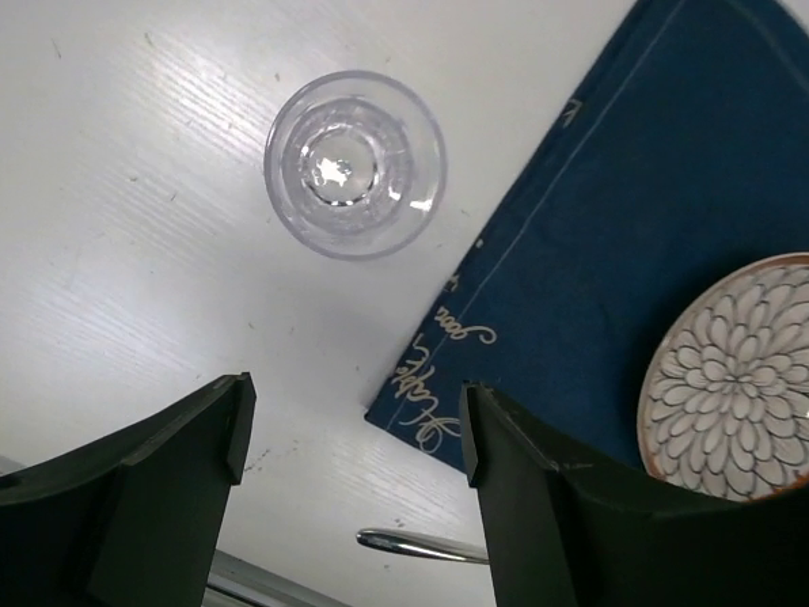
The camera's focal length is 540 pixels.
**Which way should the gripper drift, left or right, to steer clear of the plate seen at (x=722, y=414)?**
Left

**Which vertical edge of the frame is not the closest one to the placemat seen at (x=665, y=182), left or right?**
Left

